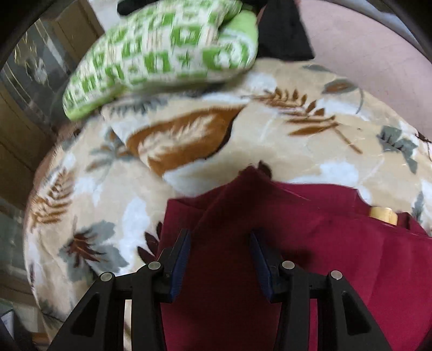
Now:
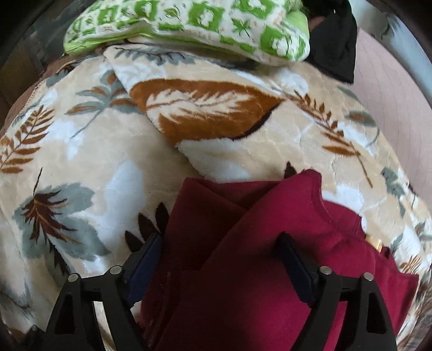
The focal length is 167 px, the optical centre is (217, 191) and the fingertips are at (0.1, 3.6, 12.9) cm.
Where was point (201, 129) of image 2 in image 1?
[178, 159]
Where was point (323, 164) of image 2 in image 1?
[297, 150]
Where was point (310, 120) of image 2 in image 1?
[272, 114]
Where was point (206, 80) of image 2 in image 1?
[179, 115]
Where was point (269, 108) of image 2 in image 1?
[231, 120]
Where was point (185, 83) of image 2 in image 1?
[164, 123]
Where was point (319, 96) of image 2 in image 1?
[289, 84]
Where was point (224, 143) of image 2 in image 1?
[197, 164]
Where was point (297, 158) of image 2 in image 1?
[268, 154]
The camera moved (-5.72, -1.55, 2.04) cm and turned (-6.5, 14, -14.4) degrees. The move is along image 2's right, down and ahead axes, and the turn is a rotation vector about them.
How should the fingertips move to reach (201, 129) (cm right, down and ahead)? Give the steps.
In image 1: (178, 159)
Lens distortion: small
Without the rotation = (178, 159) rotated by (6.5, -14, 14.4) degrees = (143, 120)
Shift in x = 143 - 201 = -58 px
Pixels from centre = 143 - 217 = -74 px
Depth = (focal length * move right - pixels from centre * move ahead) / shift = (167 * (-5.72) - (-74) * 2.04) / (-58) = (-955.24 - (-150.96)) / (-58) = -804.28 / (-58) = 13.9 cm
Right of the camera: about -1.4 cm
Down from the camera: about -5.4 cm
Offset = (right, down, depth) - fingertips = (-1.4, -5.4, 13.9) - (0.1, 3.6, 12.9) = (-1.5, -9.0, 1.0) cm
Would closing now pinch that exact spot? no
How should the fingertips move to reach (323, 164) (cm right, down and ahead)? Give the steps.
In image 1: (297, 150)
Lens distortion: too large to triangulate
Depth: about 14.6 cm
Right of the camera: about 11.0 cm
Down from the camera: about -2.8 cm
Offset = (right, down, depth) - fingertips = (11.0, -2.8, 14.6) - (0.1, 3.6, 12.9) = (10.9, -6.4, 1.7) cm
Would closing now pinch that exact spot? no
